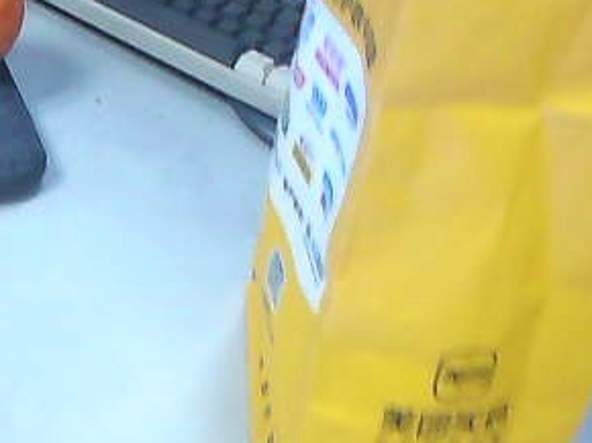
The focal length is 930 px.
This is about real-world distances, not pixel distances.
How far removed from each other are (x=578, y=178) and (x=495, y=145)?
0.027 m

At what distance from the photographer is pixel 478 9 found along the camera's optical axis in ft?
0.744

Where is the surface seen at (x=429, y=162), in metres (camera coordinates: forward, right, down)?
(0.255, 0.037, -0.016)

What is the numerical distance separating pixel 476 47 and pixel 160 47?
0.408m

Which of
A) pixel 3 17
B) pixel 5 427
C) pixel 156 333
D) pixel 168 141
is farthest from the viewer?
pixel 168 141

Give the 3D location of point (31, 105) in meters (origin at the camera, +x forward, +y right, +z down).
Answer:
(0.565, -0.164, -0.072)

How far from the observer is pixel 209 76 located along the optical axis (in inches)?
23.61

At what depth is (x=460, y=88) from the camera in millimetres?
241

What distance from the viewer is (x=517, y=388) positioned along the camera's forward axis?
0.307 metres

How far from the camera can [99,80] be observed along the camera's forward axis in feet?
1.978

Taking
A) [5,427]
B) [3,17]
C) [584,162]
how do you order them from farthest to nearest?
[3,17]
[5,427]
[584,162]

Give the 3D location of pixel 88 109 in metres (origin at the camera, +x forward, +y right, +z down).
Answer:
(0.575, -0.130, -0.070)

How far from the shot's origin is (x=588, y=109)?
249mm

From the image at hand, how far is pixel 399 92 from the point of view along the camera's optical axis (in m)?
0.241

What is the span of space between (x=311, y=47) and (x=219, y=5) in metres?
0.335

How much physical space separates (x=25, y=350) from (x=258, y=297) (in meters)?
0.107

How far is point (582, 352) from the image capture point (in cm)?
30.0

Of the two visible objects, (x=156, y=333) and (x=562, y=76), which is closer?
(x=562, y=76)

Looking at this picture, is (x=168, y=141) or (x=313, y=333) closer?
(x=313, y=333)

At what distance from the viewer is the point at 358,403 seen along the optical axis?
1.016 feet

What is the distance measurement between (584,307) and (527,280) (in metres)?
0.022

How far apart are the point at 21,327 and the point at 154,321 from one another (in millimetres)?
61

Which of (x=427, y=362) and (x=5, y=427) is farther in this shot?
(x=5, y=427)
